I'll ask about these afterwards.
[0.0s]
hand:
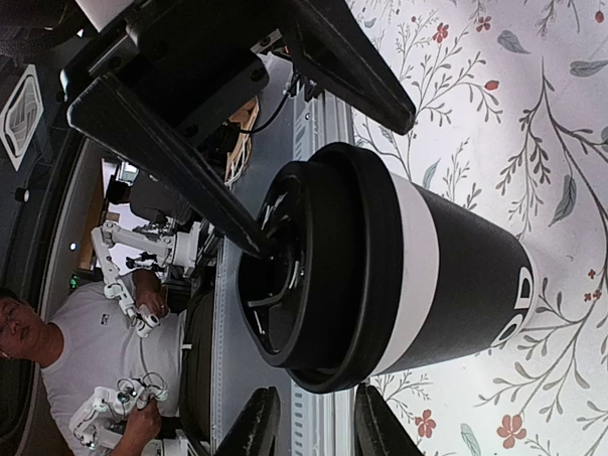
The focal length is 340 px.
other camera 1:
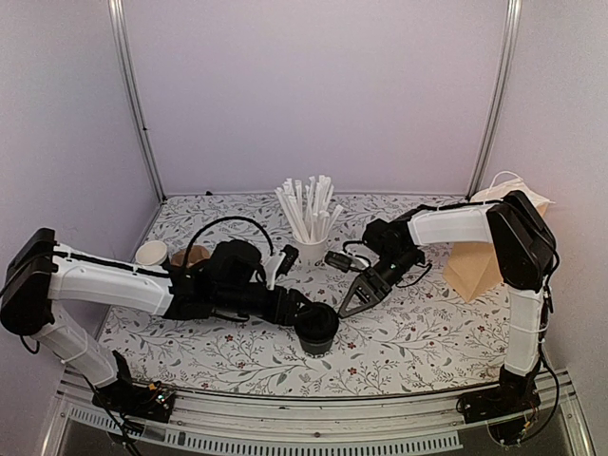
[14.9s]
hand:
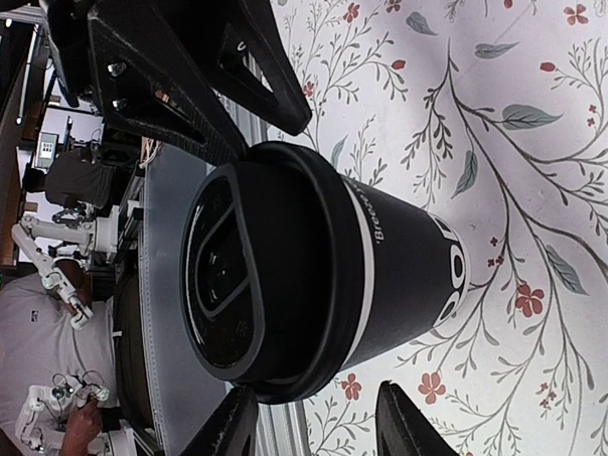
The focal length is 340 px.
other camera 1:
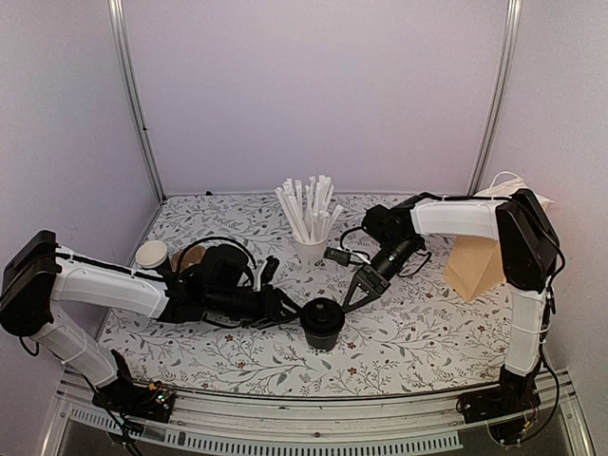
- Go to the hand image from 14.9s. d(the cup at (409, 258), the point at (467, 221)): 7.1 centimetres
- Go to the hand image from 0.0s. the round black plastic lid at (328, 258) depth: 8.2 centimetres
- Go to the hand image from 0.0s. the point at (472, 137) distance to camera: 19.4 centimetres
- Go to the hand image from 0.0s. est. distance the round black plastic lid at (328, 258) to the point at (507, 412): 14.2 centimetres
